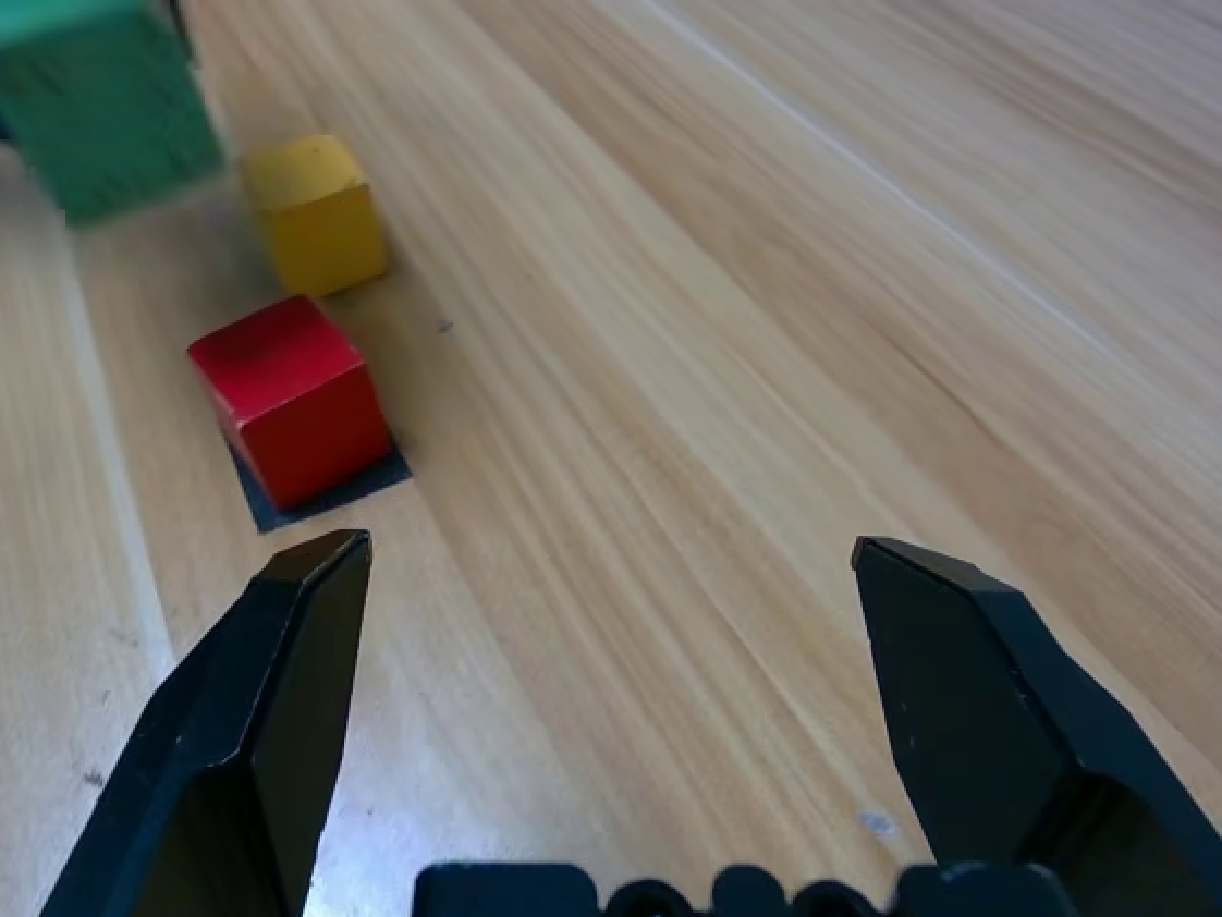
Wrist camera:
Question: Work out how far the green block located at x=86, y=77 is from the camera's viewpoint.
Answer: 0.182 meters.

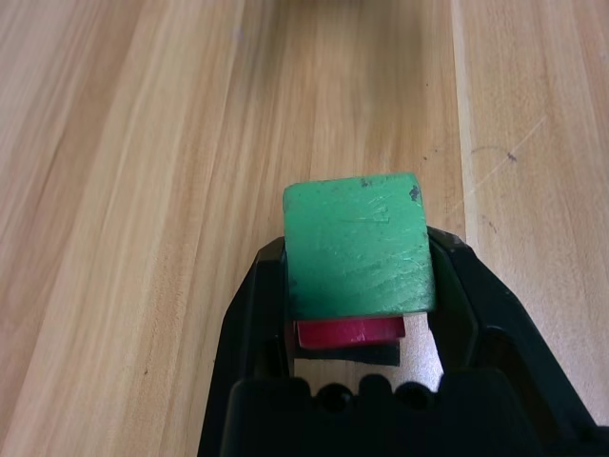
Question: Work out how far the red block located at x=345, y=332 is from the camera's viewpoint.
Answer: 0.115 meters.

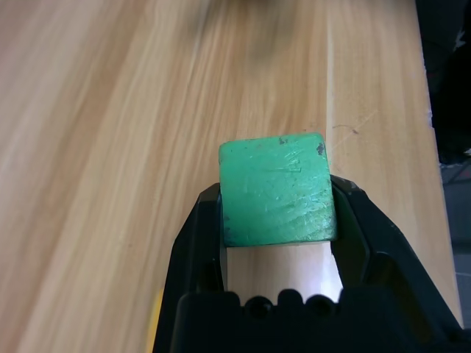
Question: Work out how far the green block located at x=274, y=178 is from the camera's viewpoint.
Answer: 0.115 meters.

